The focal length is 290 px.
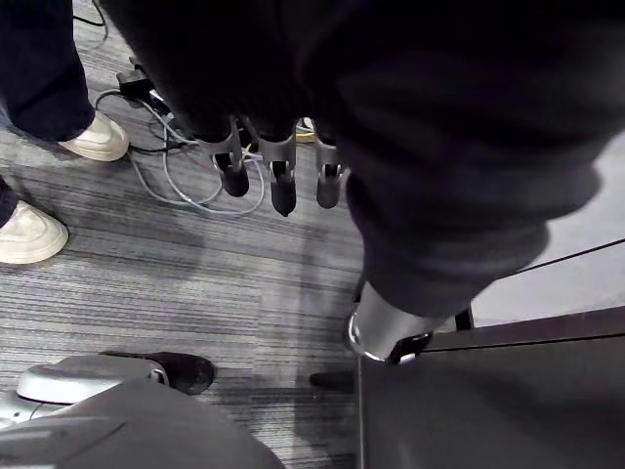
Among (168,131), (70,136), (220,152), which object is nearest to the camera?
(220,152)

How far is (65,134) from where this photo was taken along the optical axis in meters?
0.550

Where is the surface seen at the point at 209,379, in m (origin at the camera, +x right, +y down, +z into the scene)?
(-0.197, 0.233, 0.524)

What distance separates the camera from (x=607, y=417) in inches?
6.99

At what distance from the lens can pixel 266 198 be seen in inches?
28.02

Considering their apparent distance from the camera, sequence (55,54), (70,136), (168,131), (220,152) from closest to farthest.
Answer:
(220,152)
(55,54)
(70,136)
(168,131)

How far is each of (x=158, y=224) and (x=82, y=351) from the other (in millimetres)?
252

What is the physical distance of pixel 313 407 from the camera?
0.594m

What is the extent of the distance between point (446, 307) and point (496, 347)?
208 millimetres

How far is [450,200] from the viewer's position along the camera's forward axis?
0.060m

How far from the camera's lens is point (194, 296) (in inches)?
22.70

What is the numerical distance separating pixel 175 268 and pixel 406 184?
60.4 cm

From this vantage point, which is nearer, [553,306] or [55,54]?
[55,54]

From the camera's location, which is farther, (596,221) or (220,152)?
(596,221)

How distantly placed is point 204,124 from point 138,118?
0.716m

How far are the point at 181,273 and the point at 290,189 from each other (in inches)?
19.55

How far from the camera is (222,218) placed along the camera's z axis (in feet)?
2.135

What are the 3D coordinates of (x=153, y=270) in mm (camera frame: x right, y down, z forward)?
(-319, 43, 564)

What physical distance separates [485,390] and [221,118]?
0.288 m

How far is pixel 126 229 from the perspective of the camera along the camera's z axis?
0.571m

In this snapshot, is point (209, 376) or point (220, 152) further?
point (209, 376)

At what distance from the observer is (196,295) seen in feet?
1.896

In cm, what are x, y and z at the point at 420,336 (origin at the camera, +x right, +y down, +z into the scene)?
(4.1, 3.7, 12.1)
